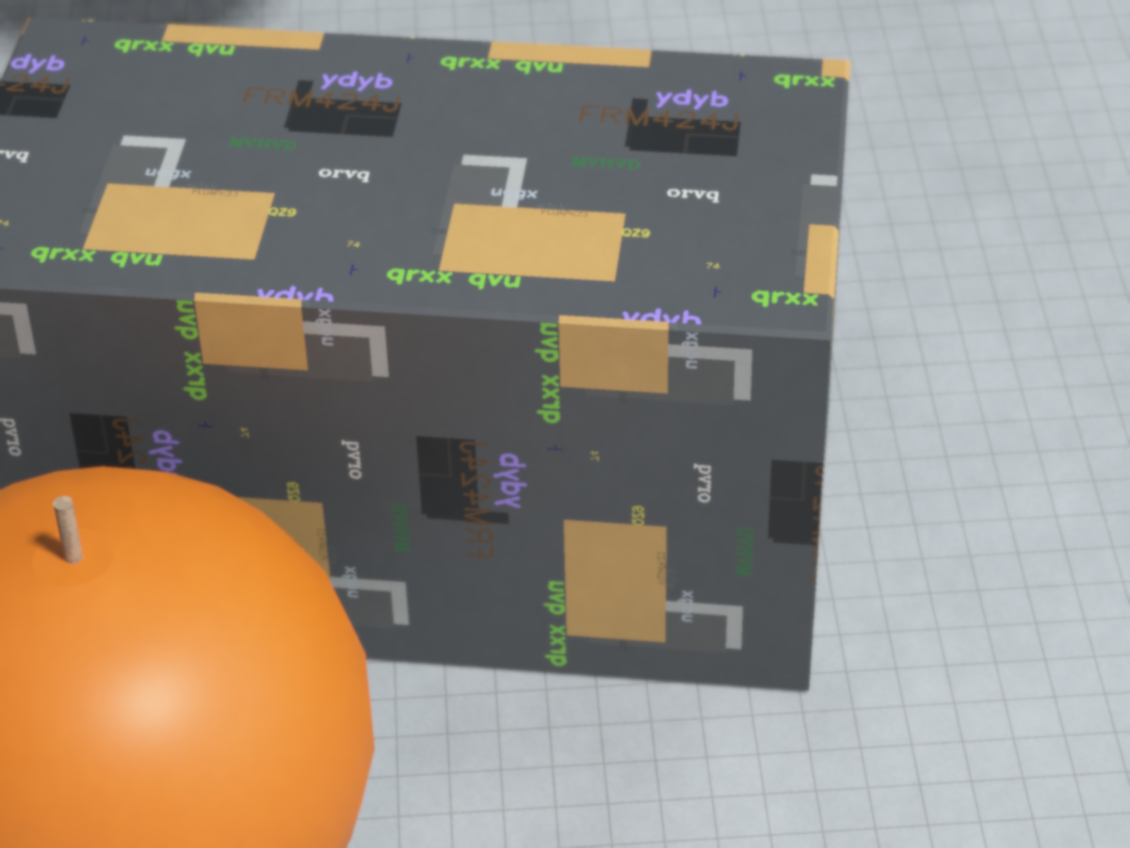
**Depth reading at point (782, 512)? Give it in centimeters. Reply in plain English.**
That's 42.0 centimeters.

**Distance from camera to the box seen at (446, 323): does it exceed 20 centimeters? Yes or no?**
yes

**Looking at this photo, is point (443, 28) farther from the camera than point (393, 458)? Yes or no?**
yes

